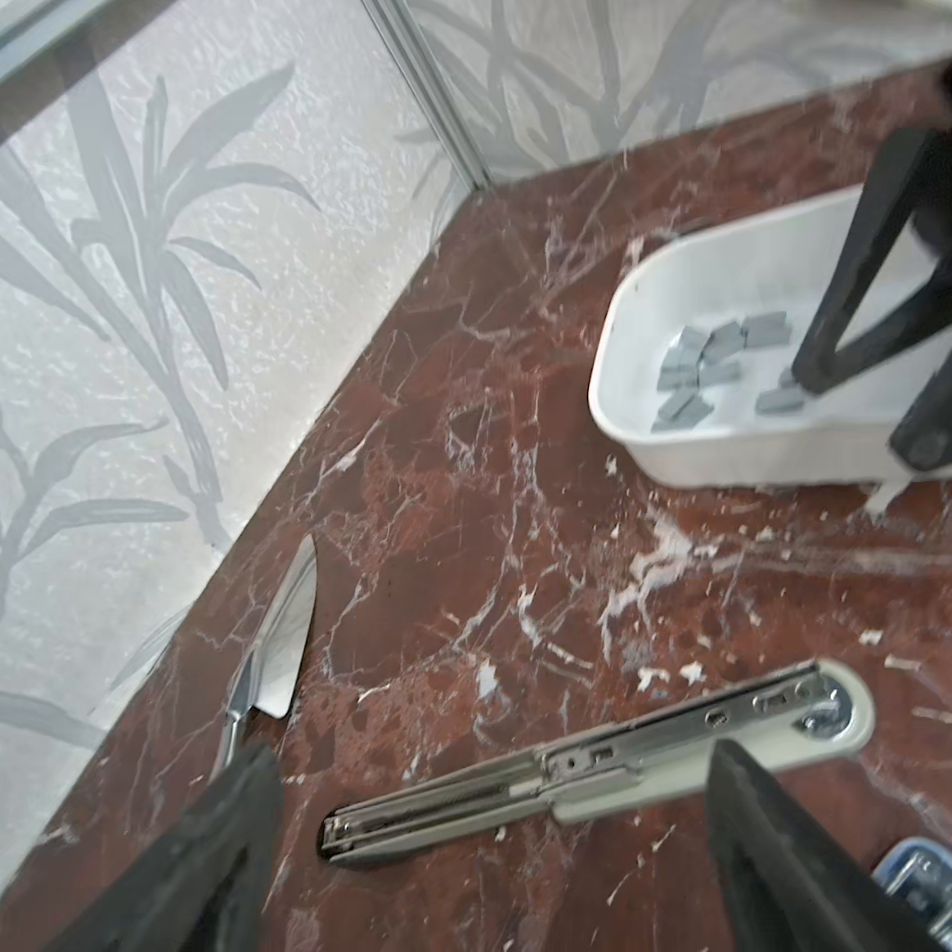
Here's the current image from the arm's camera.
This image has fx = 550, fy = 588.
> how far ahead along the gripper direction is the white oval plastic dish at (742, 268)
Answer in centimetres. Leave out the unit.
32.7
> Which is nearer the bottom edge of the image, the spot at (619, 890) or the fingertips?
the spot at (619, 890)
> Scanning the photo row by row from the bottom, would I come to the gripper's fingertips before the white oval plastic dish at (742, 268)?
yes
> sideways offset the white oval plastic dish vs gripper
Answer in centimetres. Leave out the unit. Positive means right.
+17.6
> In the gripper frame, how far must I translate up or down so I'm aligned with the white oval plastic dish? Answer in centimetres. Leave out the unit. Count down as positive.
-2.8
